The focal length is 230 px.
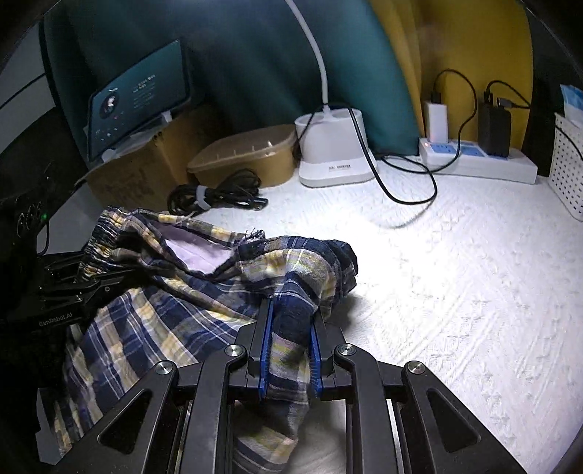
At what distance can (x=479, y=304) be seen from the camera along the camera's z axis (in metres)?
0.112

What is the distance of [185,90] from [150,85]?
8.4cm

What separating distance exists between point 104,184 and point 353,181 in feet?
1.455

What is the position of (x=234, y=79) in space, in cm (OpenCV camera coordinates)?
(-8.8, -25.2, 28.8)

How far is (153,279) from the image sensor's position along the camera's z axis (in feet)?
0.531

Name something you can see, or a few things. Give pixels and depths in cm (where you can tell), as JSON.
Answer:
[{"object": "power strip", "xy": [474, 160]}, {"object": "plaid pants", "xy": [174, 314]}, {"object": "white textured cover", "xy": [456, 277], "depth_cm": 13.4}]

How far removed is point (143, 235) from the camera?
0.160 meters

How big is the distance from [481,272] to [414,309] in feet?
0.229

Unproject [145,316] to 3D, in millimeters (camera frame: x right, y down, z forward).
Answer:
(-113, 60, 139)

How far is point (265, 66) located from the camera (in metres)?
0.253

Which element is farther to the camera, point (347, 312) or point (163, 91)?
point (163, 91)

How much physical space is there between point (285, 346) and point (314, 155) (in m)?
0.255

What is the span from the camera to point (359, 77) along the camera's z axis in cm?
21.1

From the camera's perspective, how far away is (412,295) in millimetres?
138

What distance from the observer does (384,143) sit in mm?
280

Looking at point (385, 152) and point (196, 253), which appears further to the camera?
point (385, 152)

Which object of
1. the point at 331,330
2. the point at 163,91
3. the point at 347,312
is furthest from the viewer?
the point at 163,91

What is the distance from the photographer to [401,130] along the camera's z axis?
255mm
